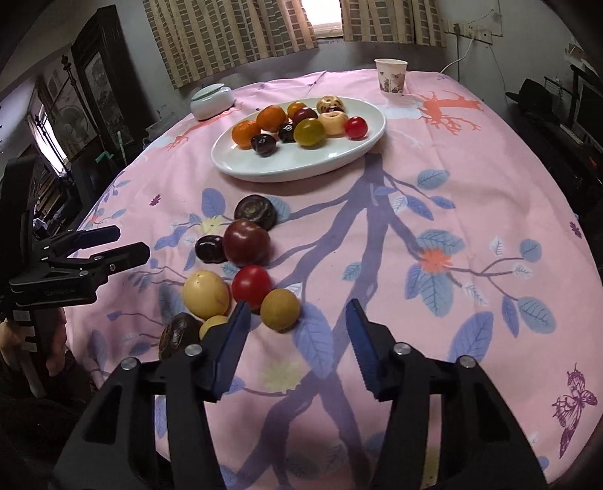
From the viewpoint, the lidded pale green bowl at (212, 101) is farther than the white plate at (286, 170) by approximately 31.2 cm.
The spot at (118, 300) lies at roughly 20.7 cm from the camera.
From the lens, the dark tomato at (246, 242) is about 17.9 cm away.
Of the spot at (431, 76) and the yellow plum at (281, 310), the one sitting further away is the spot at (431, 76).
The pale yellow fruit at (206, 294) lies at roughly 16.0 cm from the camera.
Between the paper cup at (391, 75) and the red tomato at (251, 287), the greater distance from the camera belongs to the paper cup.
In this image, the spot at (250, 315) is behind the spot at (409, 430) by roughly 7.9 cm.
